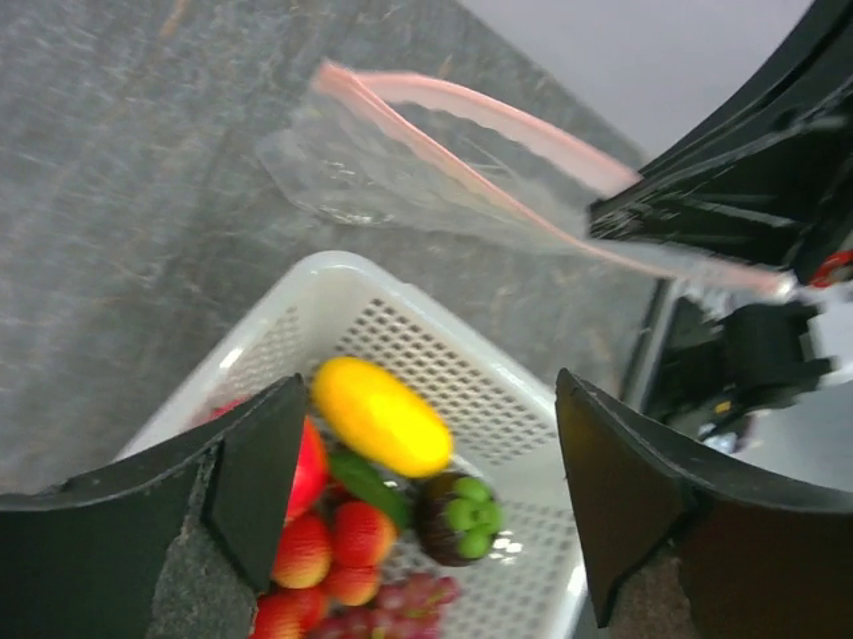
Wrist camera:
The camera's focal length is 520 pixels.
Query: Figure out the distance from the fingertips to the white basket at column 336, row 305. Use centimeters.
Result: 21.9 cm
